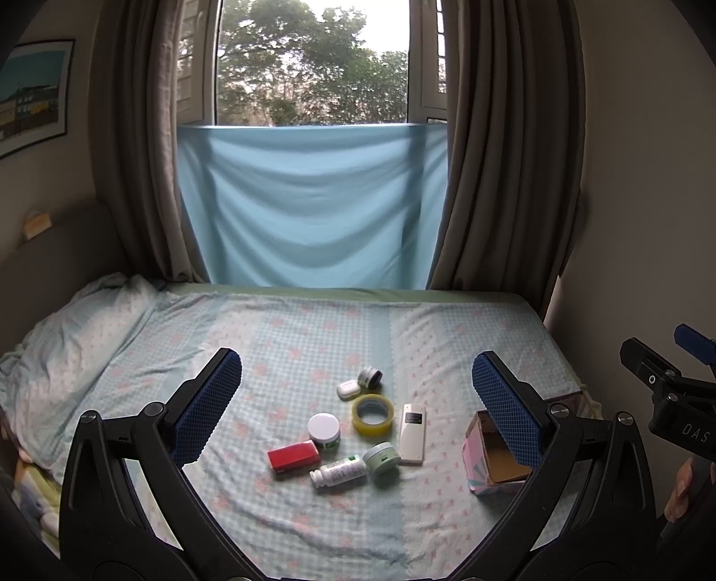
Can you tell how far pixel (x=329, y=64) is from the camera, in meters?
About 0.888 meters from the camera.
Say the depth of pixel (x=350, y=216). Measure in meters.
Maybe 1.158 meters.
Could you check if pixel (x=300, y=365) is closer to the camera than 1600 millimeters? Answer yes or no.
yes
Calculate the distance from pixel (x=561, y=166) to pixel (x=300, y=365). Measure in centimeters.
That's roughly 113.8 centimeters.
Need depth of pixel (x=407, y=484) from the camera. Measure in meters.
About 0.437 meters.
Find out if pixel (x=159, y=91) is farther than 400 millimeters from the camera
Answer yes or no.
yes
